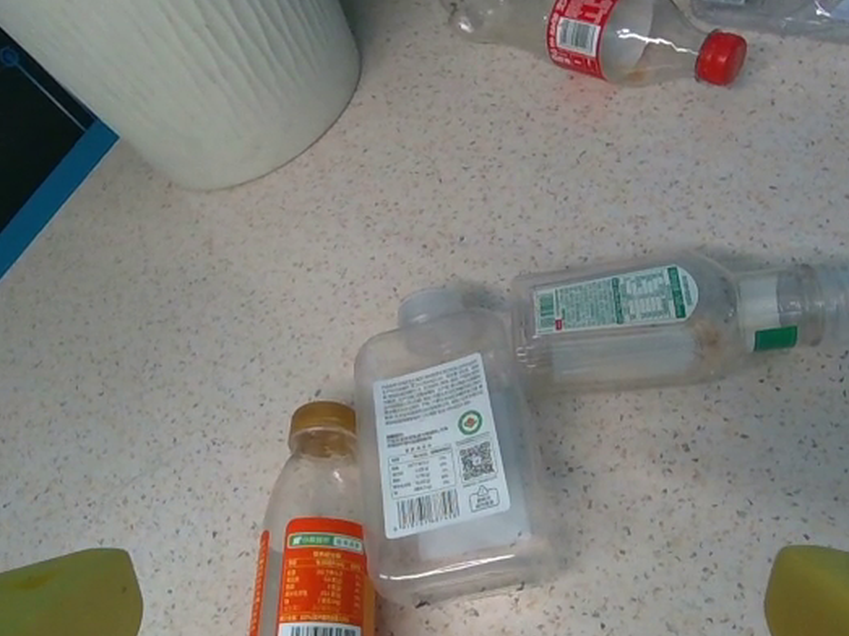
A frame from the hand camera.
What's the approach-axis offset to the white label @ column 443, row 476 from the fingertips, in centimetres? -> 17.2
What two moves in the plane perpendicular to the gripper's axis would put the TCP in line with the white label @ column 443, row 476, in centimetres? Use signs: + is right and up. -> -0.1, -11.5
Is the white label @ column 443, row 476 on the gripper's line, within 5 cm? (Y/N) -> N
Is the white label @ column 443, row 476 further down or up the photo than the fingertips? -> up
